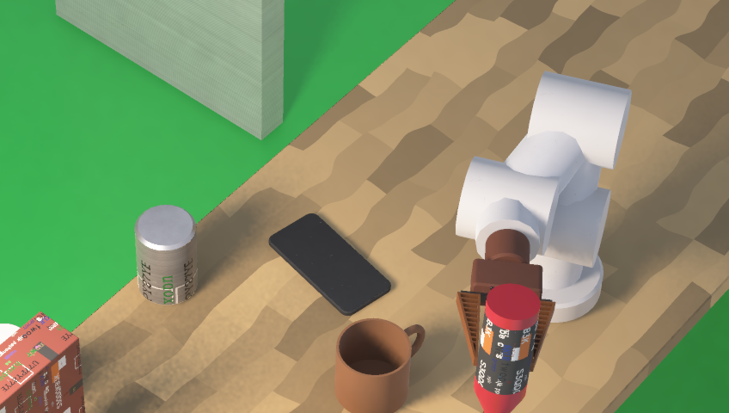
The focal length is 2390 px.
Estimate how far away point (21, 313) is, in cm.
383.8
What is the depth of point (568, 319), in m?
2.94
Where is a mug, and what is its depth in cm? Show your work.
Pixel: (375, 365)
Edges: (335, 360), (409, 372)
Size in the image = √((409 - 335)² + (372 - 360)²) = 75 px
Real size ≈ 8.8 cm
Distance from the camera = focal length · real size / size in the image = 2390 · 8.8 / 75 = 280.4 cm
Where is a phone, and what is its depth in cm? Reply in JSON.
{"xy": [329, 264], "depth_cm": 298.0}
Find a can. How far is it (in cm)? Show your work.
Pixel: (166, 255)
Edges: (165, 205), (167, 304)
Size in the image = √((167 - 165)² + (304 - 205)²) = 99 px
Real size ≈ 12.5 cm
Distance from the camera = focal length · real size / size in the image = 2390 · 12.5 / 99 = 301.8 cm
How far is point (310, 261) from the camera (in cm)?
298.3
